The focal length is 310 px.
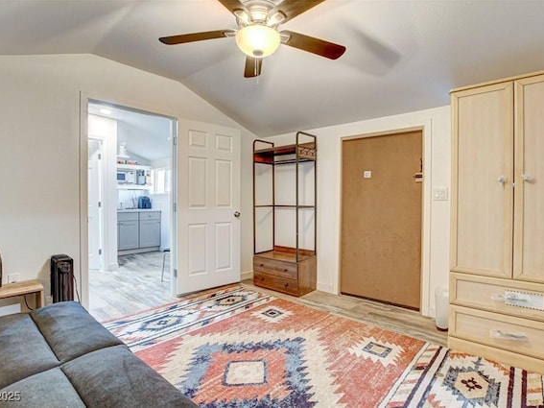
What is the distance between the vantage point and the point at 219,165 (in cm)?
391

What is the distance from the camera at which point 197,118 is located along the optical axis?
3.79m

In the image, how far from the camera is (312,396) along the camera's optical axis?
1784mm

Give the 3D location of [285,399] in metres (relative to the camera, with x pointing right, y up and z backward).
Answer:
(0.08, -1.11, -1.75)

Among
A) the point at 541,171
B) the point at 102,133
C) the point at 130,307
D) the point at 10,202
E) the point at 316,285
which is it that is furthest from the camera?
the point at 102,133

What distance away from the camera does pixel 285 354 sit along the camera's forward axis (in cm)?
225

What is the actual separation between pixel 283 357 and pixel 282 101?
259cm

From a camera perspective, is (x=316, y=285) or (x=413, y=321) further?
(x=316, y=285)

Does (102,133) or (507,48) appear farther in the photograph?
(102,133)

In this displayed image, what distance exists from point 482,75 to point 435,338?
2.17 m

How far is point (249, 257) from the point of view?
4456 mm

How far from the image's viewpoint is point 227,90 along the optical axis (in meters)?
3.49

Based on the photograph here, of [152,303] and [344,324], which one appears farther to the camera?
[152,303]

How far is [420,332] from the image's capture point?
2.66 m

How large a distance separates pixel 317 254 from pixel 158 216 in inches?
164

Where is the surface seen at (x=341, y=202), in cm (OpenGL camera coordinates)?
(84, 2, -371)

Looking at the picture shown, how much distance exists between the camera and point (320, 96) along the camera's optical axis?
3.21 m

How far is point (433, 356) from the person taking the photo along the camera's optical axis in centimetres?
223

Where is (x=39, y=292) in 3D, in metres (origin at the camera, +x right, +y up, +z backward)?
(-1.89, -0.72, -2.50)

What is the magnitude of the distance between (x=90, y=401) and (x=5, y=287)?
1958 mm

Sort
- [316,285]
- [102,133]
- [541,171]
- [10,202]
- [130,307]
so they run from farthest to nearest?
[102,133] → [316,285] → [130,307] → [10,202] → [541,171]

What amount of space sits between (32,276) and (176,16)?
2.42 meters

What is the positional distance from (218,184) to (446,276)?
8.95 feet
